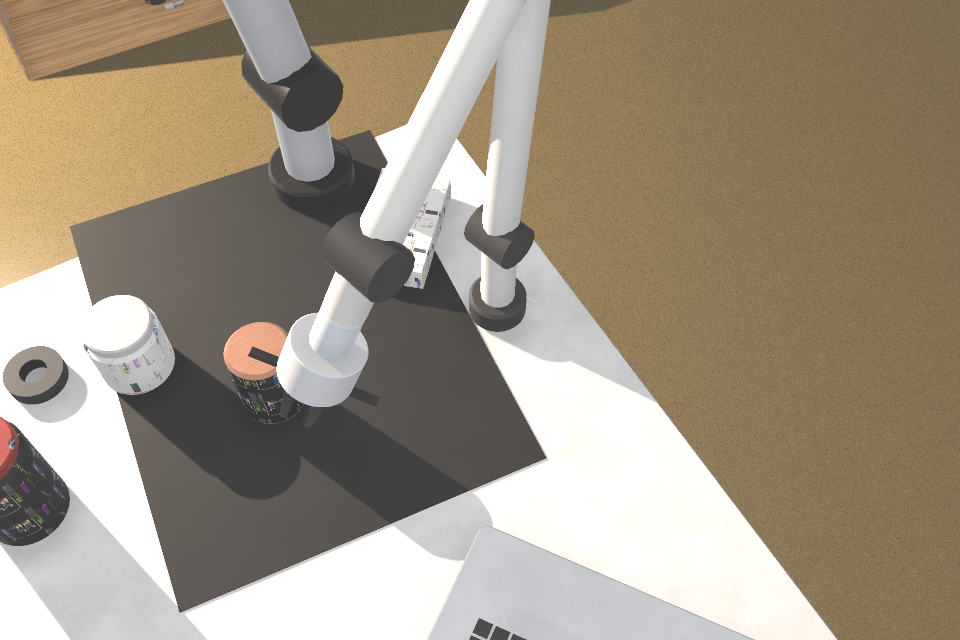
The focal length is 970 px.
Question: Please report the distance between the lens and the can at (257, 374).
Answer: ~40.9 inches

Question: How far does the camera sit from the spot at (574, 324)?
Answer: ~47.5 inches

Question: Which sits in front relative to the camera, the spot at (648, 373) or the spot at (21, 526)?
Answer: the spot at (21, 526)

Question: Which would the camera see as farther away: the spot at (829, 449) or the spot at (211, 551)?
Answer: the spot at (829, 449)

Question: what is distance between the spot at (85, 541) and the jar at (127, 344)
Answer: ~8.5 inches

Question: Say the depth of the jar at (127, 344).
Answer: ~42.3 inches

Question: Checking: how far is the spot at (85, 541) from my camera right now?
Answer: ~41.4 inches

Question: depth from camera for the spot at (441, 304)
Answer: ~48.1 inches

